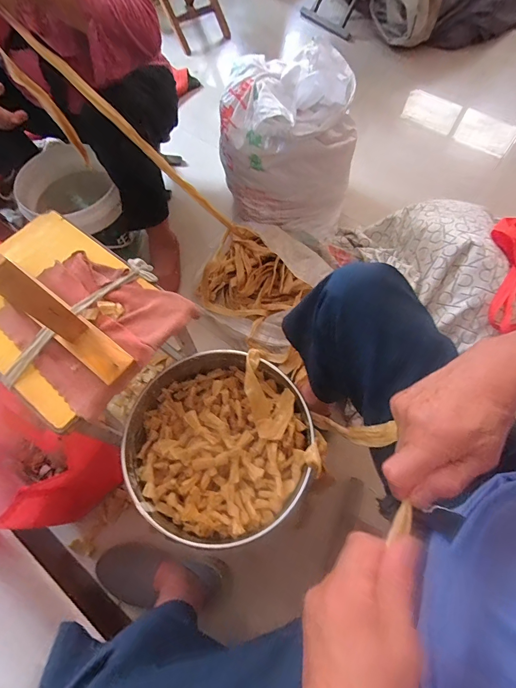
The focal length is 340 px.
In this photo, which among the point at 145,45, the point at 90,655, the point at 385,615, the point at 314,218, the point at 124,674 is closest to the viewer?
the point at 385,615

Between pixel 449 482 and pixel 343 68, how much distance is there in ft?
3.041

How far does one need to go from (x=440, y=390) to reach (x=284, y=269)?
650 mm

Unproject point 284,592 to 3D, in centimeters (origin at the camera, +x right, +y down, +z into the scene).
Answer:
(5.6, 52.0, 71.8)

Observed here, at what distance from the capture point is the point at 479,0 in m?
1.479

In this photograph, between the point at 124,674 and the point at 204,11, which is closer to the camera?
the point at 124,674

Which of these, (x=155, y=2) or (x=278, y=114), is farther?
(x=155, y=2)

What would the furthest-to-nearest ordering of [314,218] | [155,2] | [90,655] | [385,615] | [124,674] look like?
1. [155,2]
2. [314,218]
3. [90,655]
4. [124,674]
5. [385,615]

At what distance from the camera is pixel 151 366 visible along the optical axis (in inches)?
35.50

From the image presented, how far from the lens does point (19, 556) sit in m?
0.621

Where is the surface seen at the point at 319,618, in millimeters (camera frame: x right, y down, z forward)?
(38, 169, 212)

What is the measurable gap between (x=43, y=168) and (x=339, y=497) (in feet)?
3.678

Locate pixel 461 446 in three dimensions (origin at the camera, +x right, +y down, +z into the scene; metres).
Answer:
(0.147, 0.074, 0.247)

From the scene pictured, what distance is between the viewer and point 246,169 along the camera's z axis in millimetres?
867

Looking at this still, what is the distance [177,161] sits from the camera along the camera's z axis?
123.9cm

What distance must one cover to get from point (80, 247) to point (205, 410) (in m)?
0.333

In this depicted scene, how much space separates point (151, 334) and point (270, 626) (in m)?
0.650

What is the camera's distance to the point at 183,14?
1797 mm

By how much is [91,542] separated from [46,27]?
3.463 ft

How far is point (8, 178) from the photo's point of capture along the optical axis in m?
1.050

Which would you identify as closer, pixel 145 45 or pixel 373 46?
pixel 145 45

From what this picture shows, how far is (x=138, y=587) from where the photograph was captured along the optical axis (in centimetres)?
68.2

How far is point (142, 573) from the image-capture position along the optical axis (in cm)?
69.4
